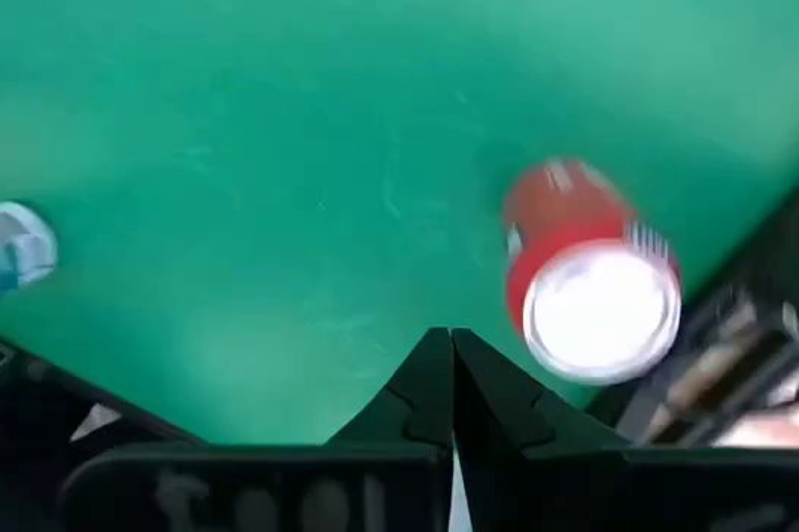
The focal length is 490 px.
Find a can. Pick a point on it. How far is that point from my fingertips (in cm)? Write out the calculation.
Where the fingertips would meet: pixel (452, 349), depth ~ 10.9 cm
Can: pixel (594, 286), depth ~ 16.1 cm
Forward = object depth - fingertip depth = 16.1 - 10.9 = 5.2 cm
Right of the fingertips ~ 5.2 cm
Down from the fingertips ~ -1.2 cm
Total distance = sqrt(forward**2 + right**2 + down**2) = sqrt(5.2**2 + 5.2**2 + (-1.2)**2) = 7.5 cm
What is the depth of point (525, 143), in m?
0.264
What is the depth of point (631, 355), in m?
0.170
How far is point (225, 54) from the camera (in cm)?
27.2
